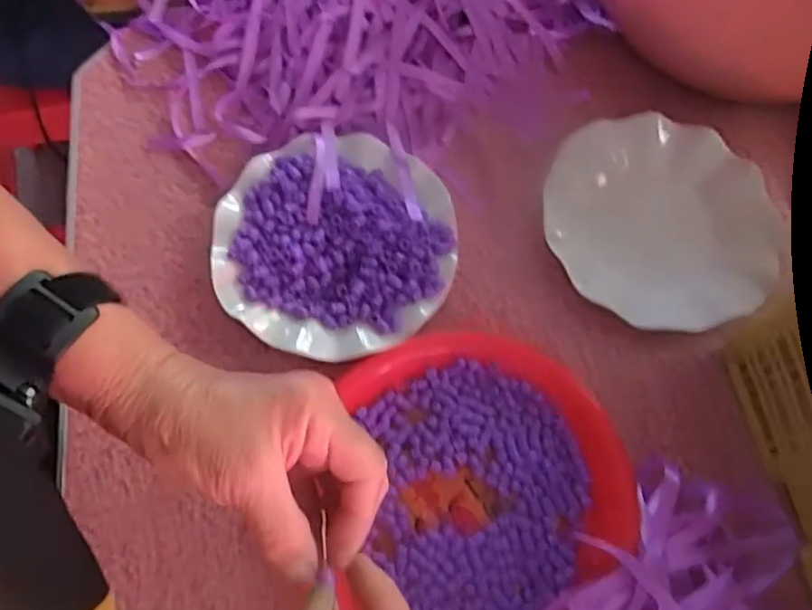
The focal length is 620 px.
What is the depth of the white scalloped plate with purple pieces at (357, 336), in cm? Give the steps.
Opposite edges: (209, 254), (458, 254)
True size: about 19.5 cm
Size in the image = 458 - 209 = 249 px
Distance from the camera = focal length * true size / size in the image = 620 * 19.5 / 249 = 48.6 cm
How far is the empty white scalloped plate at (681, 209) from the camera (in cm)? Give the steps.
Opposite edges: (543, 230), (789, 230)
True size: about 20.2 cm
Size in the image = 789 - 543 = 246 px
Distance from the camera = focal length * true size / size in the image = 620 * 20.2 / 246 = 50.9 cm
